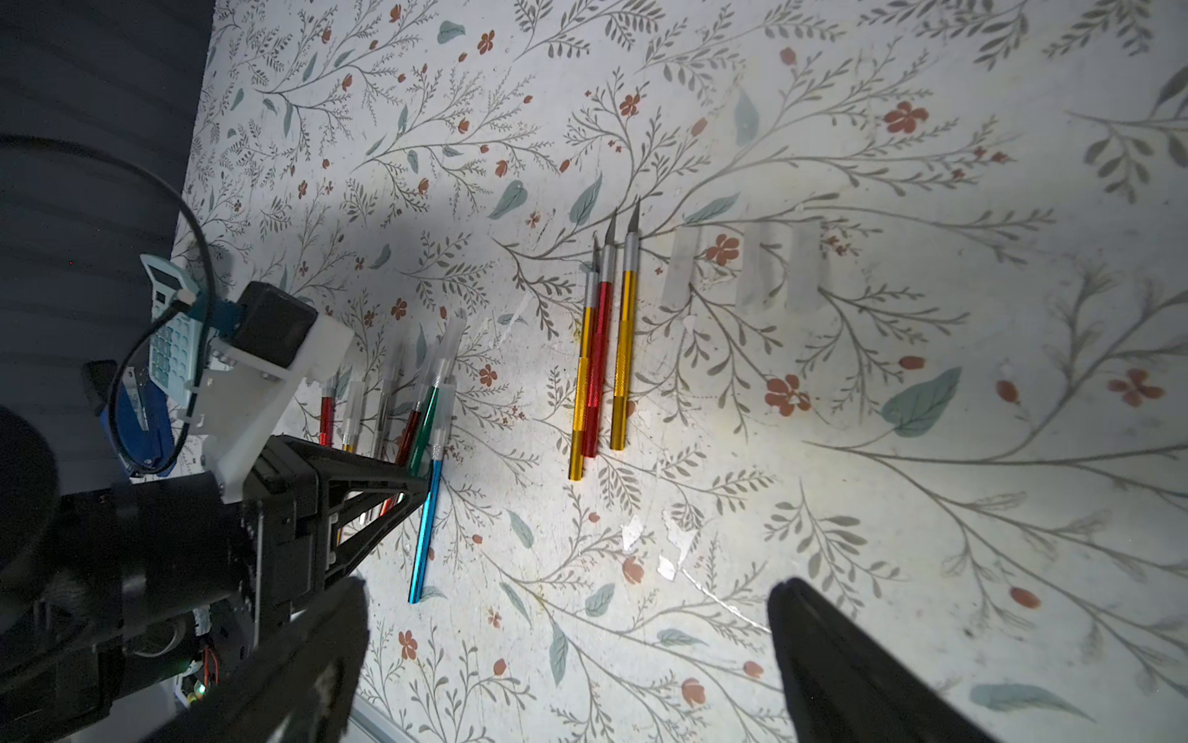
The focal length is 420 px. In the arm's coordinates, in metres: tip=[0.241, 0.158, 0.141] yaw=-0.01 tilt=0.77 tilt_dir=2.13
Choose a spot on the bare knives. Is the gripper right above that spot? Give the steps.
Bare knives: at (601, 360)
Where the gripper would land: (697, 514)
Offset right in the image: about -0.050 m
Offset up in the image: about 0.077 m
Image right, in the arm's axes = (cos(yaw), sin(yaw)) = (cos(-0.01), sin(-0.01)) = (1.000, -0.010)
Image up, in the arm's axes = (-sin(yaw), cos(yaw)) = (0.010, 1.000)
Move = offset right * image right + offset up * image up = -0.050 * (1.000, -0.010) + 0.077 * (0.010, 1.000) = (-0.049, 0.077) m
Goal = tip + move = (0.241, 0.158) + (-0.049, 0.077) = (0.192, 0.235) m
Length of the move = sqrt((-0.049)^2 + 0.077^2) = 0.091 m
Lined up (within 0.02 m)? 0.091 >= 0.02, so no
